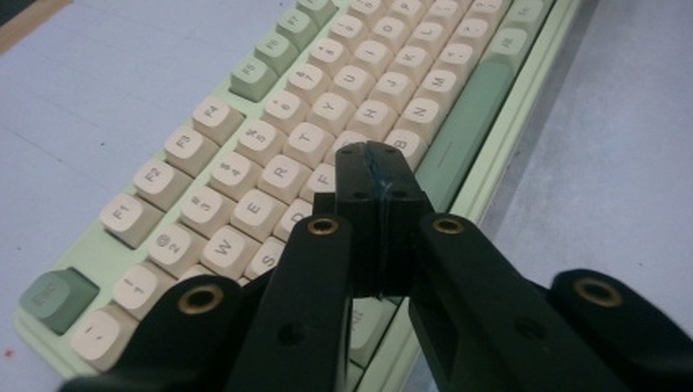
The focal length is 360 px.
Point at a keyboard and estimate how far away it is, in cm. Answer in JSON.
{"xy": [411, 74], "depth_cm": 16.5}
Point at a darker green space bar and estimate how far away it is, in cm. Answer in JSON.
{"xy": [447, 164], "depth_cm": 13.9}
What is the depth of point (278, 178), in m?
0.14
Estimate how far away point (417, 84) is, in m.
0.16
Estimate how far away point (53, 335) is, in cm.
13.0
